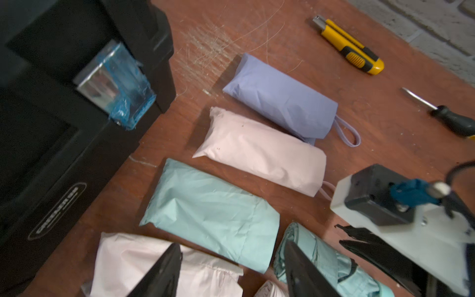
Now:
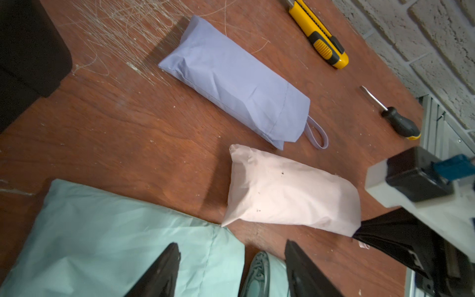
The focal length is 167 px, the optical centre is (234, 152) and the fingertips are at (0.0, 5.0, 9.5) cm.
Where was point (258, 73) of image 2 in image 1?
[291, 88]
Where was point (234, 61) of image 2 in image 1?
[273, 81]
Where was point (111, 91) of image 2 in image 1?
[194, 108]
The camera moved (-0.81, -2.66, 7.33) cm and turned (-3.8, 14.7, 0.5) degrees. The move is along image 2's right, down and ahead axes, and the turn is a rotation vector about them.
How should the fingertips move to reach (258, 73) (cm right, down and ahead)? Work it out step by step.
Same point in image 1: (291, 88)
Lens distortion: small
With the camera's turn undone = (291, 88) rotated by (3.8, -14.7, -0.5) degrees = (246, 78)
Disparity in x = 246 − 258 = -12 px
Pixels from centre = 246 − 234 = 12 px
Depth = (focal length × move right − pixels from centre × move ahead) ÷ disparity = (167 × (-0.81) − 12 × 7.33) ÷ (-12) = (-135.27 − 87.96) ÷ (-12) = -223.23 ÷ (-12) = 18.6 cm
Right of the camera ≈ 2.7 cm
Down from the camera ≈ -8.3 cm
From the fingertips = (right, down, depth) − fingertips = (2.7, -8.3, 18.6) − (0.0, 5.0, 9.5) = (2.7, -13.3, 9.1) cm
If I closed now, would that point be between the fingertips? no
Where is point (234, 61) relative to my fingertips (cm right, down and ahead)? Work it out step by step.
Same point in image 1: (273, 81)
Lens distortion: small
With the camera's turn undone = (273, 81) rotated by (3.8, -14.7, -0.5) degrees = (229, 69)
Disparity in y = 69 − 61 = 8 px, too small to triangulate
Depth ≈ 18.5 cm
Right of the camera ≈ 0.1 cm
Down from the camera ≈ -9.5 cm
From the fingertips = (right, down, depth) − fingertips = (0.1, -9.5, 18.5) − (0.0, 5.0, 9.5) = (0.1, -14.5, 9.0) cm
If I closed now, would that point be between the fingertips? no
